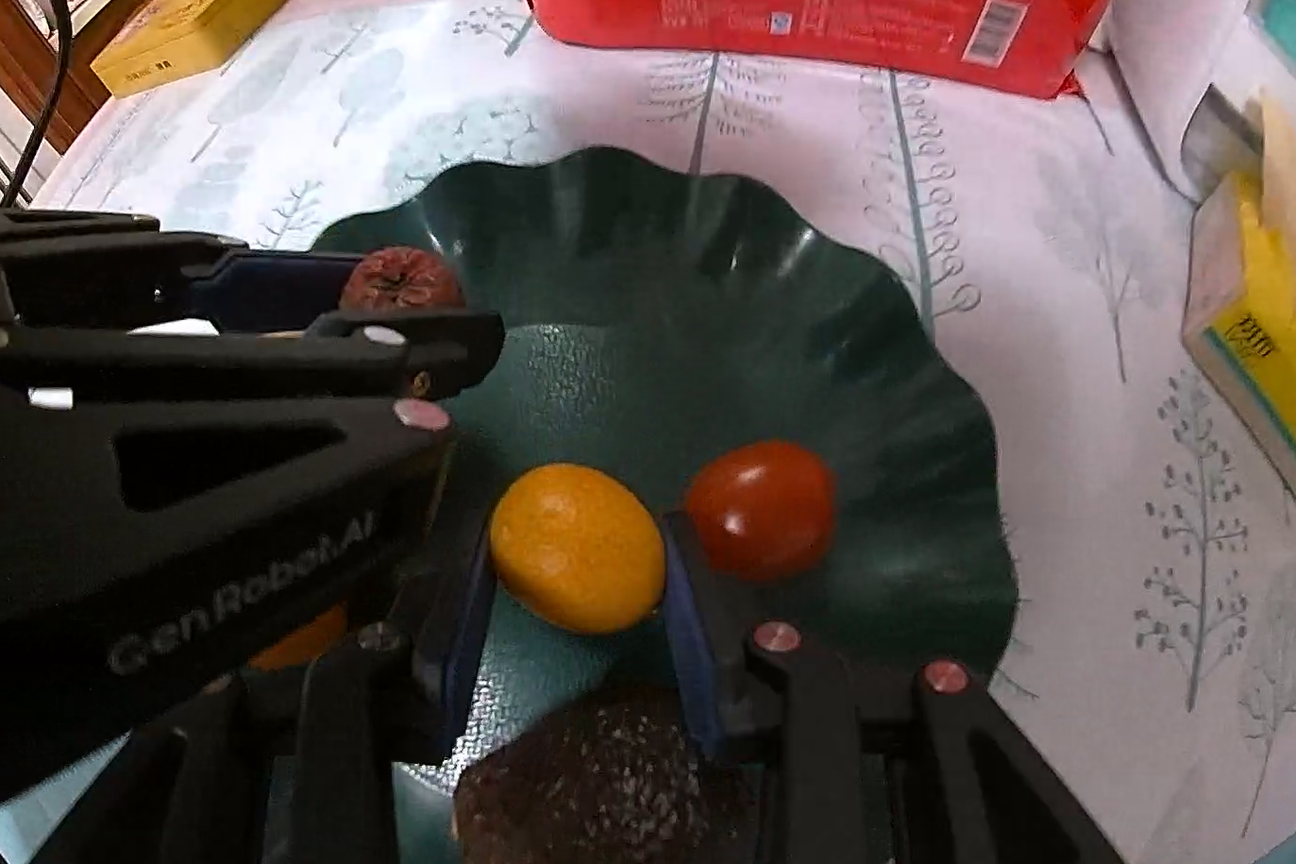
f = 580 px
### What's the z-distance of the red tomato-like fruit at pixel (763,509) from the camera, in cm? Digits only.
11.7

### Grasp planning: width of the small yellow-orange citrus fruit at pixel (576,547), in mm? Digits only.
38

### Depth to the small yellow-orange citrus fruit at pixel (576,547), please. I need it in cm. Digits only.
10.4

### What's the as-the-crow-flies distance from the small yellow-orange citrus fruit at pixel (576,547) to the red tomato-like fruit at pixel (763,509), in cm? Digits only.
4.2

